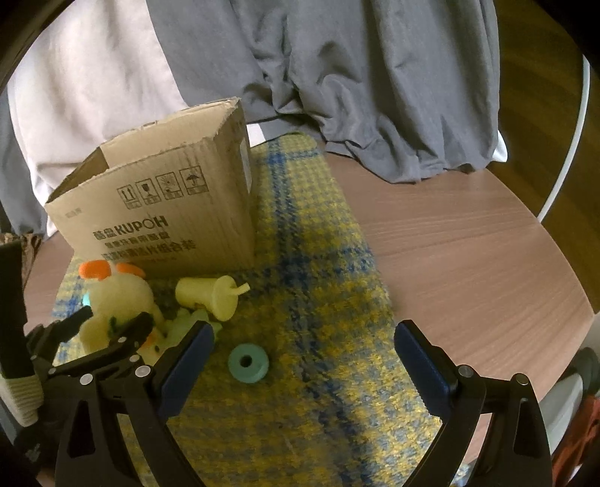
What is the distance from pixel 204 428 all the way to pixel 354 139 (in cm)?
46.2

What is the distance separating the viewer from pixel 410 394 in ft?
0.499

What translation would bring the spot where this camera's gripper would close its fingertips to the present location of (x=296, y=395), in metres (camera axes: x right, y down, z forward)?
(-0.006, 0.073, 0.032)

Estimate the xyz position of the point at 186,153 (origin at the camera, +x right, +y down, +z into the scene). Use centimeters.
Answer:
(-7.9, -7.0, 13.1)

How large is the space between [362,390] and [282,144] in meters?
0.467

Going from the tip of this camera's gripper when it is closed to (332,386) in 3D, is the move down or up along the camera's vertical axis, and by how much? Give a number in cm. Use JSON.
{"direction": "down", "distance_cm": 6.7}

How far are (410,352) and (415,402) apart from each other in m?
0.106

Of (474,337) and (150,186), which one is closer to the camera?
(150,186)

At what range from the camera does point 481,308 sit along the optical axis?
20.0cm

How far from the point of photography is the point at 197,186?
0.501 ft

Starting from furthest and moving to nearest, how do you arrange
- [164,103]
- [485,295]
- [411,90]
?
[164,103] → [411,90] → [485,295]

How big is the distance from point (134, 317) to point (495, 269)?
0.413m

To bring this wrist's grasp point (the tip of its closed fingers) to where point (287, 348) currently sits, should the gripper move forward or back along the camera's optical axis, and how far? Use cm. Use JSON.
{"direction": "forward", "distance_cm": 5.8}

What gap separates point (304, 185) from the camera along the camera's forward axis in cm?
34.1

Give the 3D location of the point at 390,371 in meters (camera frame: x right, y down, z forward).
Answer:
(0.073, 0.095, 0.168)

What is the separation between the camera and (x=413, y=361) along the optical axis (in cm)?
8.5

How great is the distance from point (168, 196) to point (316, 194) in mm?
215

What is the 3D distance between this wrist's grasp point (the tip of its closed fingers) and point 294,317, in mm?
79

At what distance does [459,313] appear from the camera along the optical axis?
7.88 inches

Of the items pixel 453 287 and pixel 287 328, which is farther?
pixel 453 287

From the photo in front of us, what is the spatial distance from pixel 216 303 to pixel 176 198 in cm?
9.3

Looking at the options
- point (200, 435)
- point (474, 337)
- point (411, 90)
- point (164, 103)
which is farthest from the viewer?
point (164, 103)

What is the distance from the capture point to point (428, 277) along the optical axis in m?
0.232

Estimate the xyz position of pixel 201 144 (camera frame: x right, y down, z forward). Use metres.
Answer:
(-0.067, -0.075, 0.129)

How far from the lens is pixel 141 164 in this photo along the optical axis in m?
0.128

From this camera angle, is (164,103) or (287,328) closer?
(287,328)

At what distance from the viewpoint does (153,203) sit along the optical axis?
0.157 meters
